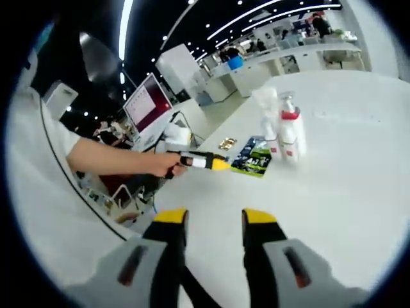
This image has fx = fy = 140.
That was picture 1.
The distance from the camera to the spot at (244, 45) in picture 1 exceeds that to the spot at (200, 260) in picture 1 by 3974 mm.
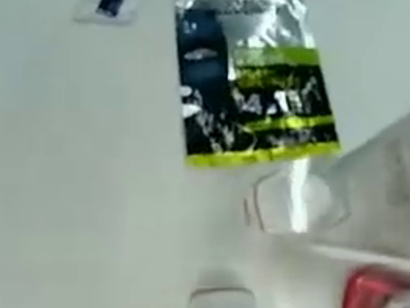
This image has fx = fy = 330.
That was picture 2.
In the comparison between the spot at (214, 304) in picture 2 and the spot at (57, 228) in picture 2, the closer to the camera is the spot at (214, 304) in picture 2.
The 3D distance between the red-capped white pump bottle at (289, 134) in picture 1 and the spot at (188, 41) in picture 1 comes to 5946 mm.
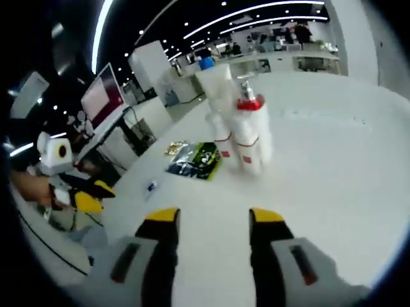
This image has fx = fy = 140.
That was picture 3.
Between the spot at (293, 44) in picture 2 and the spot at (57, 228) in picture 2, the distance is 243 mm.
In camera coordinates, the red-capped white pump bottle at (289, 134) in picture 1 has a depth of 253 mm.
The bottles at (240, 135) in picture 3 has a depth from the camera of 184 mm.
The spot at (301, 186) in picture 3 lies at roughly 182 mm from the camera.
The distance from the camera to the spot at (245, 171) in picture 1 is 393 mm.
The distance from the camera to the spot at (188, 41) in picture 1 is 4061 mm.
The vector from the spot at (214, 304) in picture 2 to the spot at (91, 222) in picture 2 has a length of 141 mm.
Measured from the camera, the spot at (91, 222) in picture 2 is 229 mm away.
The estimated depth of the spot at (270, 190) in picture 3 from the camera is 204 mm.
